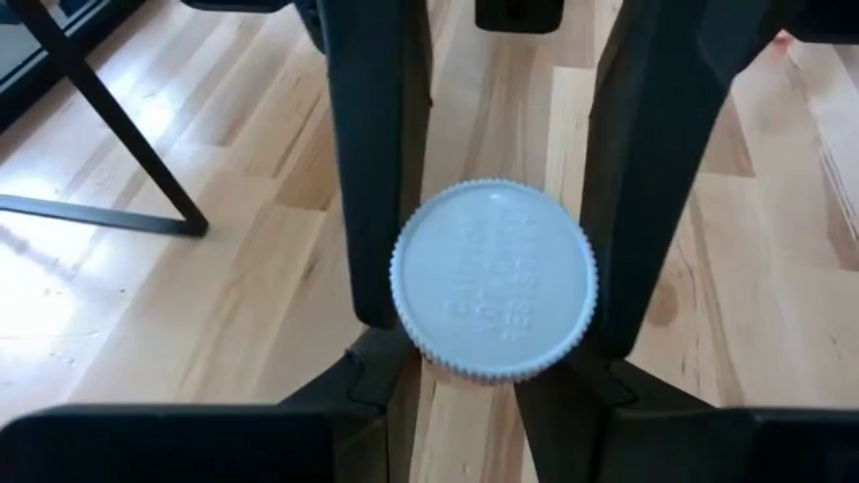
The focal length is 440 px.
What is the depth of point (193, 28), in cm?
40.3
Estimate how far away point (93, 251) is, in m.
0.262
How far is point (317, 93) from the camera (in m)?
0.340
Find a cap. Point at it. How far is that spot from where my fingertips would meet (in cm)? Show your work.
Where the fingertips would meet: pixel (472, 321), depth ~ 11.0 cm
Cap: pixel (493, 267), depth ~ 6.6 cm
Forward = object depth - fingertip depth = 6.6 - 11.0 = -4.4 cm
Right of the fingertips ~ -0.1 cm
Down from the fingertips ~ -1.6 cm
Total distance = sqrt(forward**2 + right**2 + down**2) = sqrt((-4.4)**2 + (-0.1)**2 + (-1.6)**2) = 4.7 cm
